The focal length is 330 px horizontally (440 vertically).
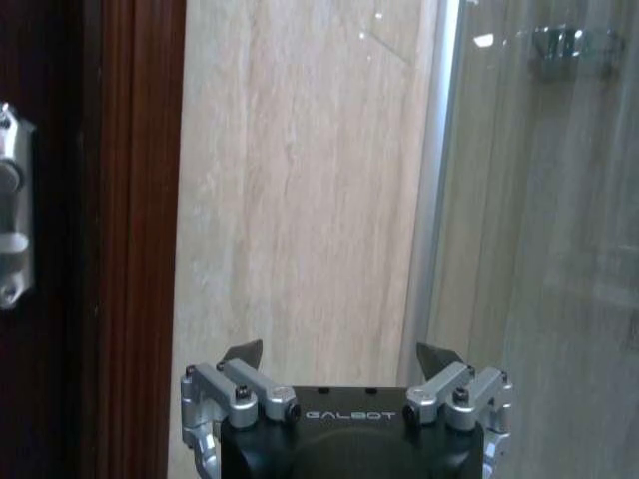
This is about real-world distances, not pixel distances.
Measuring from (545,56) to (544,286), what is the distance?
0.30m

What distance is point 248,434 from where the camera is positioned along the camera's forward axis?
123mm

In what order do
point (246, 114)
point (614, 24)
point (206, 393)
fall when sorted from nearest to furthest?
point (206, 393)
point (246, 114)
point (614, 24)

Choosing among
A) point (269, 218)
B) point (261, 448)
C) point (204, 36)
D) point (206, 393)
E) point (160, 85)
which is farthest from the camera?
point (269, 218)

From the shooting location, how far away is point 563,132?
1.806ft

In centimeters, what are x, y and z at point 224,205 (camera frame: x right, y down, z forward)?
(-11.9, -3.4, 39.6)

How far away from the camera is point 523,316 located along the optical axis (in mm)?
580

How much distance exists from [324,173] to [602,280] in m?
0.46

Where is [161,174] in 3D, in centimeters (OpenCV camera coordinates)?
(-16.2, -5.2, 32.8)

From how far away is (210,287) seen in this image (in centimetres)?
39.8

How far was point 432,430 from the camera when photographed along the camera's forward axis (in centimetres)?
12.3

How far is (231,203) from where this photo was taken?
402mm

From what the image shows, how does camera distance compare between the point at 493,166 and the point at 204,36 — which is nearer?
the point at 204,36

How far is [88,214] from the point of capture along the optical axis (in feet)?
1.08

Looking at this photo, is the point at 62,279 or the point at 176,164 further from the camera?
the point at 62,279

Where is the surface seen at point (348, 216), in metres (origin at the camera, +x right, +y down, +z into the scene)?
(0.044, -0.033, 0.549)

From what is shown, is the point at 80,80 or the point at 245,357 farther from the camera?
the point at 80,80

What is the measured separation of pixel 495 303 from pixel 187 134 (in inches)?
22.19

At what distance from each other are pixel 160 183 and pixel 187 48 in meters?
0.11

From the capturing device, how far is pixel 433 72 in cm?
67.0

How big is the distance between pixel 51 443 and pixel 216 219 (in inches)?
10.88

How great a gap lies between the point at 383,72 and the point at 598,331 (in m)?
0.47

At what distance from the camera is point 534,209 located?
0.57 metres
